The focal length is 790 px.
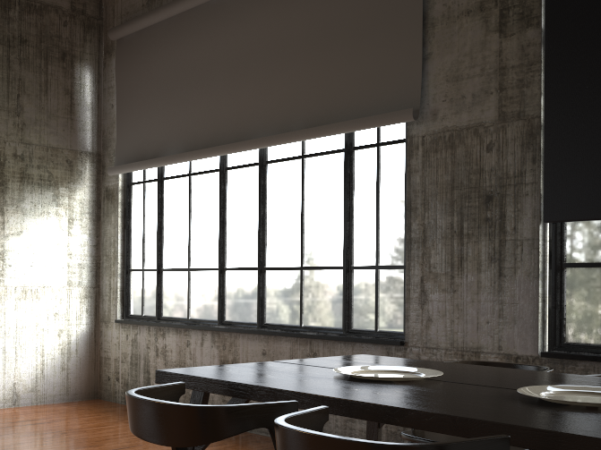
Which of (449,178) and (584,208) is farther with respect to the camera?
(449,178)

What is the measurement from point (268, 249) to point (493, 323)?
2591 millimetres

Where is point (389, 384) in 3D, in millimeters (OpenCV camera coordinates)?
(395, 712, 3539)

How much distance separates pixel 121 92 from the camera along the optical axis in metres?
9.48

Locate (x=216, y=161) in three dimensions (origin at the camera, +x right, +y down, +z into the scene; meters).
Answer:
(-0.89, -0.67, 8.35)

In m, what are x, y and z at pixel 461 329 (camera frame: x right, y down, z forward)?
(1.20, 0.79, 6.00)

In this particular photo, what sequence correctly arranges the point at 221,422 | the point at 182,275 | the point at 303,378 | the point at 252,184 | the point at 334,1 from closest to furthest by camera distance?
the point at 221,422 < the point at 303,378 < the point at 334,1 < the point at 252,184 < the point at 182,275

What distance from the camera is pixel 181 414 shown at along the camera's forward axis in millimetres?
2900

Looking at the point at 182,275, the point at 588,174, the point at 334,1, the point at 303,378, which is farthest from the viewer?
the point at 182,275

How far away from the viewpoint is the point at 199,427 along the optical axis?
9.45ft

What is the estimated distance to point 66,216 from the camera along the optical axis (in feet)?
30.8

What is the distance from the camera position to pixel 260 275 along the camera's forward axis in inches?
304

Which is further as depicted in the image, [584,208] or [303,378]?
[584,208]

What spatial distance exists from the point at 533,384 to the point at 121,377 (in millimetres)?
6525

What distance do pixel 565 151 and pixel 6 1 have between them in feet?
21.4

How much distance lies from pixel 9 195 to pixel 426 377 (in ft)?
21.4

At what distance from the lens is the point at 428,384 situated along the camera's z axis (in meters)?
3.57

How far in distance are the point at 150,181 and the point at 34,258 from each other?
1638 millimetres

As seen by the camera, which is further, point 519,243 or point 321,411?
point 519,243

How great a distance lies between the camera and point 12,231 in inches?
351

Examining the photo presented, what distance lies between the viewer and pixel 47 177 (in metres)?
9.25

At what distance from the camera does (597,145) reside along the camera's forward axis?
5403 millimetres

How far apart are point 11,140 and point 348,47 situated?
4259 millimetres
